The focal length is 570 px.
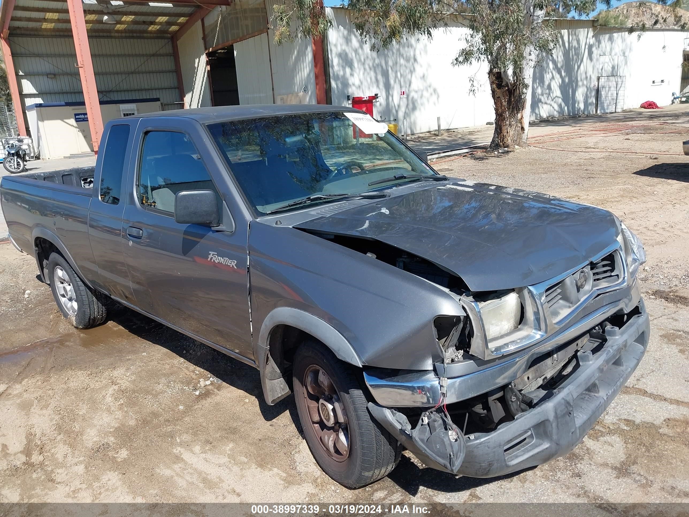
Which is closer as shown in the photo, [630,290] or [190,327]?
[630,290]

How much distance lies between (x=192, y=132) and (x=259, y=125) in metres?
0.44

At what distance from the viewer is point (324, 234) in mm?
3043

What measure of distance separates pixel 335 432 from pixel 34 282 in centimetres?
581

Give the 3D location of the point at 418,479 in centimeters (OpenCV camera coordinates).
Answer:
(40, 119, 308)

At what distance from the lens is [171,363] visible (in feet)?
15.6

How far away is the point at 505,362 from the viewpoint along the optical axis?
2.52 meters

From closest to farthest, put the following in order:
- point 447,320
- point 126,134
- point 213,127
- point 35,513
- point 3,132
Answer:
1. point 447,320
2. point 35,513
3. point 213,127
4. point 126,134
5. point 3,132

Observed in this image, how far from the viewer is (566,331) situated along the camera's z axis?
272 centimetres

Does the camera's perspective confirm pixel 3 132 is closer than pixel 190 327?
No

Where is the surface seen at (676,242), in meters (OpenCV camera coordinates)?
(3.87, -0.19, 6.67)

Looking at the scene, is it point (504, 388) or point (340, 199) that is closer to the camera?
point (504, 388)

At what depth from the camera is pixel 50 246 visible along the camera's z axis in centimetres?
567

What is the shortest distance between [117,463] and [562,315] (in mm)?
2690

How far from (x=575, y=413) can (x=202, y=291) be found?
2200mm

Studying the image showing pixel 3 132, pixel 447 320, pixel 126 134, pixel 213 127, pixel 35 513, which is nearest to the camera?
pixel 447 320

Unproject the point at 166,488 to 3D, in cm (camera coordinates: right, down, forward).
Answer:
(-99, 127, 317)

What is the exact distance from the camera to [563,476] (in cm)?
300

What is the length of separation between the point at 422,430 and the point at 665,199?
26.6 feet

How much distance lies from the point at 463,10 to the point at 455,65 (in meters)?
2.69

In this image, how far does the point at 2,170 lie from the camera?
23156mm

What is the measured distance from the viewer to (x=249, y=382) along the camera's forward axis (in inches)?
171

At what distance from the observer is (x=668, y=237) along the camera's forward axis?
22.6 feet
